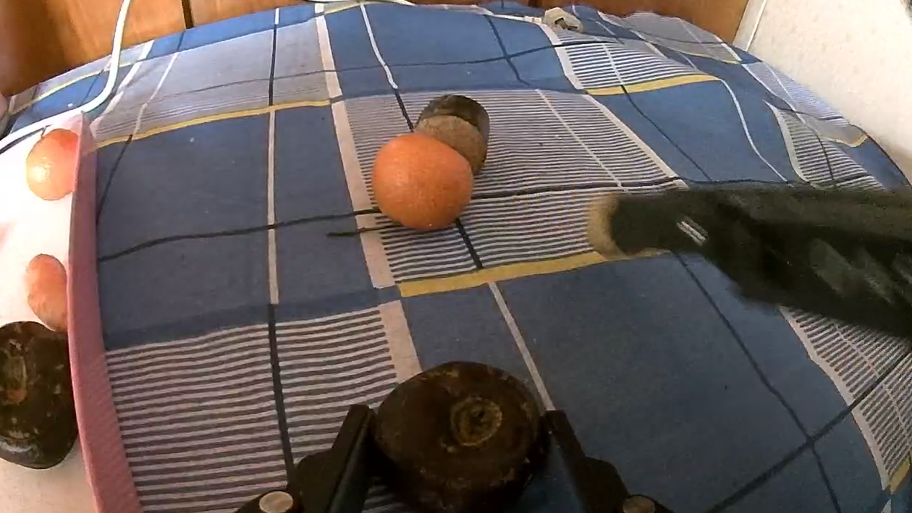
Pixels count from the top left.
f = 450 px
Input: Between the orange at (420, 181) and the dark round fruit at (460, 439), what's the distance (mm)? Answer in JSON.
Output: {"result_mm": 94}
